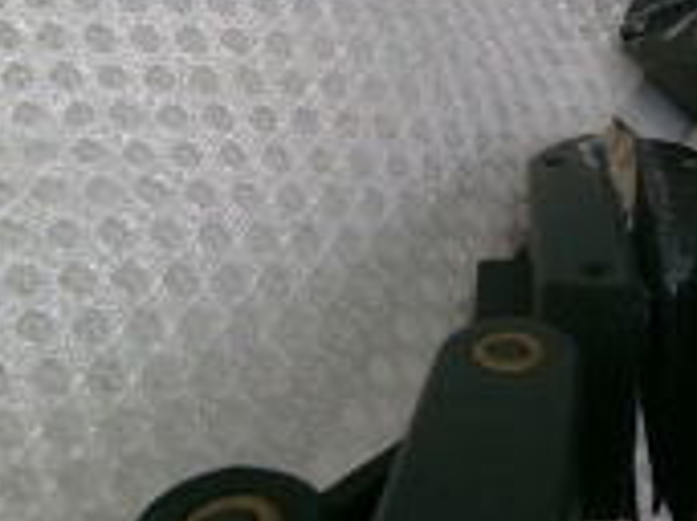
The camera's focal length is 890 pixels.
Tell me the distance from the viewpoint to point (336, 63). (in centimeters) 11.1cm.
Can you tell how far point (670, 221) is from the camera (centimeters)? 7.9cm.
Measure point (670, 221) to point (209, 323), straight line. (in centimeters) 5.3cm.
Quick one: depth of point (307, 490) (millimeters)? 64mm.
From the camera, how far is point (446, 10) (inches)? 4.6in.
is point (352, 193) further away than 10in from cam No.
